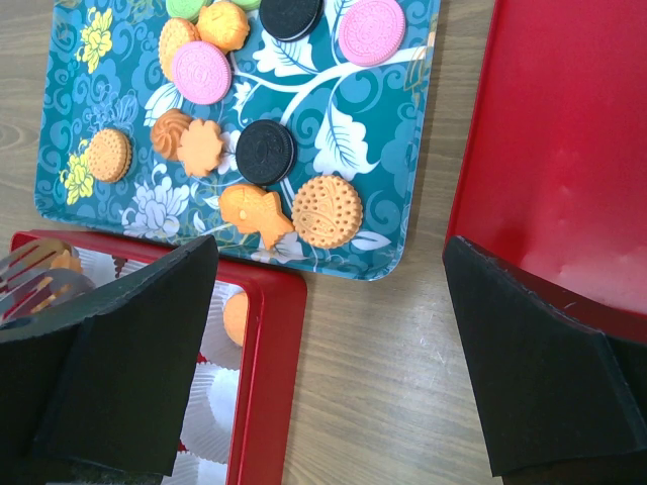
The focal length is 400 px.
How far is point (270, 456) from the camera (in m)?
0.263
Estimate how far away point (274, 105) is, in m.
0.286
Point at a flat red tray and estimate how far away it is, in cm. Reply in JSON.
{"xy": [547, 152], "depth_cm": 21.7}
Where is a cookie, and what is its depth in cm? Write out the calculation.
Position in the image: (267, 152)
Edges: (251, 182), (280, 124)
Size in pixels = sqrt((280 - 251)^2 + (182 - 124)^2) = 65 px
True size ≈ 4.5 cm
Distance from the camera = focal length * true size / size in pixels = 400 * 4.5 / 65 = 27.7 cm
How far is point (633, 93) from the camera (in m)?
0.201
